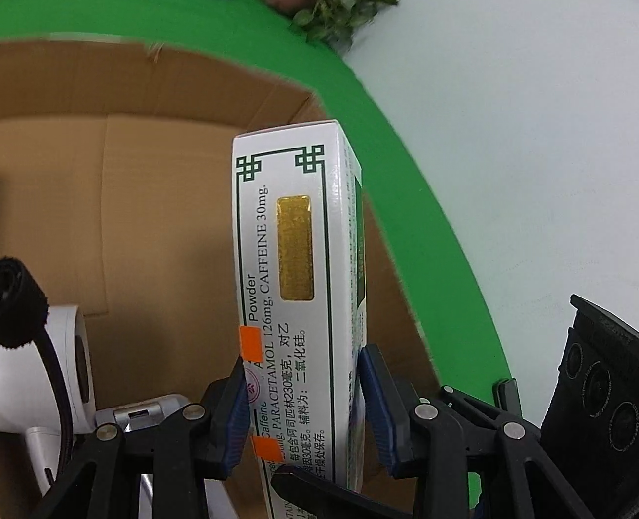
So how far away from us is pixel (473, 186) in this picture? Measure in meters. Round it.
0.53 m

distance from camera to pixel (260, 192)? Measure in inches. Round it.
4 in

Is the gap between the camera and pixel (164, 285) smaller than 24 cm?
yes

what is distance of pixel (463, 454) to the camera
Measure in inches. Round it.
2 in

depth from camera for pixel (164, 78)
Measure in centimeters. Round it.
20 cm

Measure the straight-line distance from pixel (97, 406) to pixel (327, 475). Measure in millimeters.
127 mm

